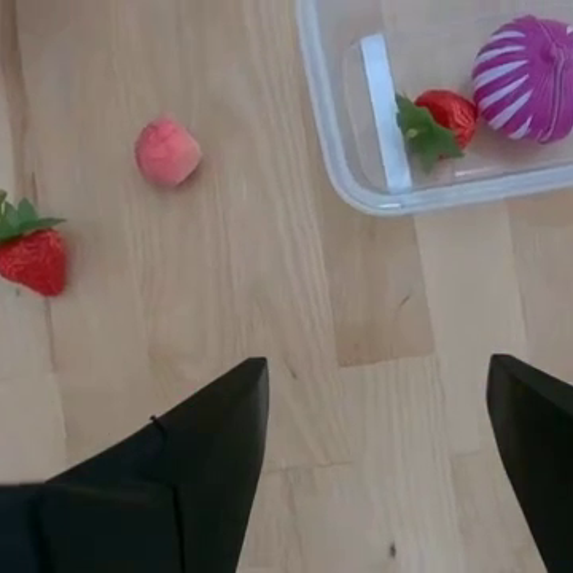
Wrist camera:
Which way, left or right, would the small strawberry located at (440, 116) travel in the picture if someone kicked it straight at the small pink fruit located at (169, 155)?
Left
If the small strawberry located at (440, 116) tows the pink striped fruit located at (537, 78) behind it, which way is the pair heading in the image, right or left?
Left
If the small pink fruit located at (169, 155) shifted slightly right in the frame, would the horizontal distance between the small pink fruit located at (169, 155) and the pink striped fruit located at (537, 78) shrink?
Yes
